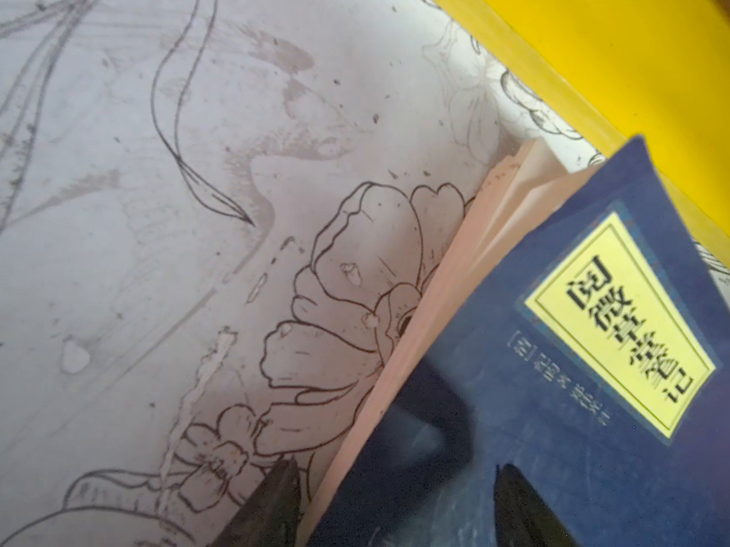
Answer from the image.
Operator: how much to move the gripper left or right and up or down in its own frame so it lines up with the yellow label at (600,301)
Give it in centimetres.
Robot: 6.8 cm to the right, then 2.7 cm up
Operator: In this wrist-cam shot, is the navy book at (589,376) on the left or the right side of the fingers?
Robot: Right
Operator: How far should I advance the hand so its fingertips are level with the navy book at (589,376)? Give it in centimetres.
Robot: 3.2 cm
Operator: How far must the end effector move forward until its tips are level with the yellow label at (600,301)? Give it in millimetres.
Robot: 41 mm
